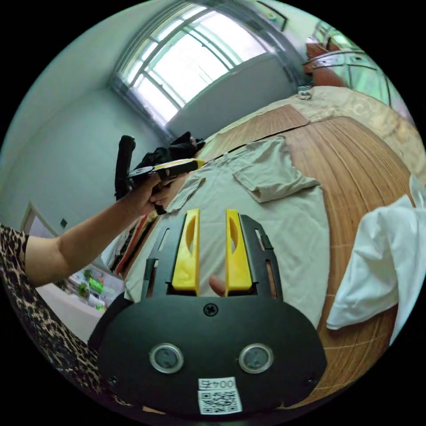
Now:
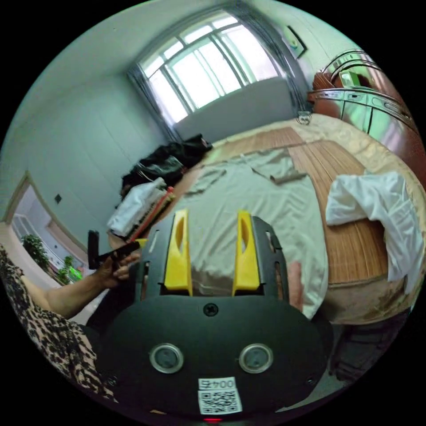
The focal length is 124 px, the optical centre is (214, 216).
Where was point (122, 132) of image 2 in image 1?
[114, 144]
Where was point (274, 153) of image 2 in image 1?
[266, 145]
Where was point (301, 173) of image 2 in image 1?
[305, 184]
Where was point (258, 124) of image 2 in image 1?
[254, 108]
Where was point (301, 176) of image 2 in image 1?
[306, 191]
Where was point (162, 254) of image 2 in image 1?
moved
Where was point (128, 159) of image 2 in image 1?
hidden
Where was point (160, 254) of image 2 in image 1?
moved
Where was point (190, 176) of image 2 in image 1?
[176, 185]
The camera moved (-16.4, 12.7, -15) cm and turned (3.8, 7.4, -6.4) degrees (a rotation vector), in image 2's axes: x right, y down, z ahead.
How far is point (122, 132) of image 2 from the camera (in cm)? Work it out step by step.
Same point in image 1: (114, 144)
Lens distortion: too large to triangulate
Estimated depth ≈ 164.4 cm
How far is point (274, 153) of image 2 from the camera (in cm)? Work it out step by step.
Same point in image 1: (266, 145)
Lens distortion: too large to triangulate
Estimated depth ≈ 60.0 cm
